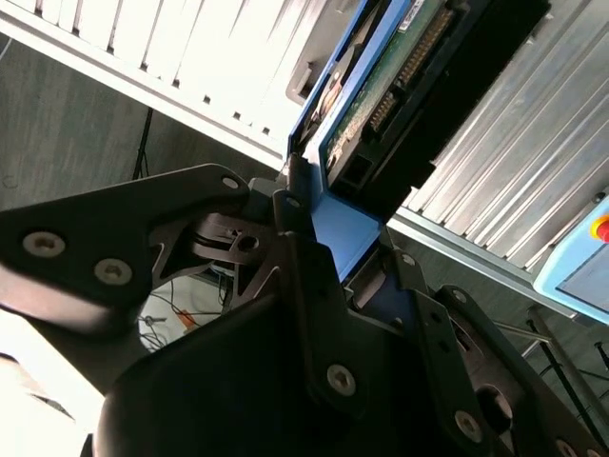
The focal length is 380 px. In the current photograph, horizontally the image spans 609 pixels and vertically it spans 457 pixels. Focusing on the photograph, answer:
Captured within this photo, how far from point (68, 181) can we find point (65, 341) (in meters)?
1.571

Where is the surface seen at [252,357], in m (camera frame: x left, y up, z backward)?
(0.009, -0.024, -0.068)

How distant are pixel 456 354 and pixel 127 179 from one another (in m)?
1.471

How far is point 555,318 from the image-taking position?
1.650m

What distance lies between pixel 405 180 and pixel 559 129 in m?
0.457

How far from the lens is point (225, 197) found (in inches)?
4.04

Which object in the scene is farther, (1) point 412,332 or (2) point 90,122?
(2) point 90,122

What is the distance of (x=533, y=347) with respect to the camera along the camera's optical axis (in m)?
1.629

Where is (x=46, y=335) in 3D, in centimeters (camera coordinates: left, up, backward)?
(4.5, -1.9, -6.5)

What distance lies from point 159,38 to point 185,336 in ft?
1.463

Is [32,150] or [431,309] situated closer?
[431,309]

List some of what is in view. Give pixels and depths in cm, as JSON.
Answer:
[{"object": "disk", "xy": [381, 86], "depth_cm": 12.3}]

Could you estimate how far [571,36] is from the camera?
1.349ft

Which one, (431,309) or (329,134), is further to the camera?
(329,134)

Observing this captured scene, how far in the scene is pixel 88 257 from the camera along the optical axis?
6.9 centimetres

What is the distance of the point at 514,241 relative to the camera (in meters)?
0.545

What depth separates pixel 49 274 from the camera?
0.207ft

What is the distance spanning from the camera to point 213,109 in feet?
1.512
